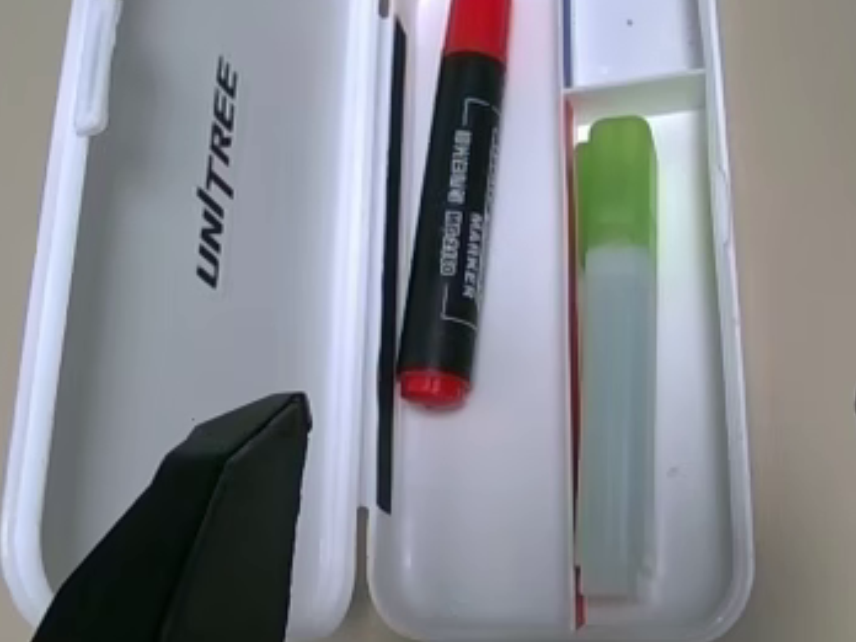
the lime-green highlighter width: 1.7 cm
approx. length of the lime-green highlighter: 11.1 cm
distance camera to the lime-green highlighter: 21.6 cm
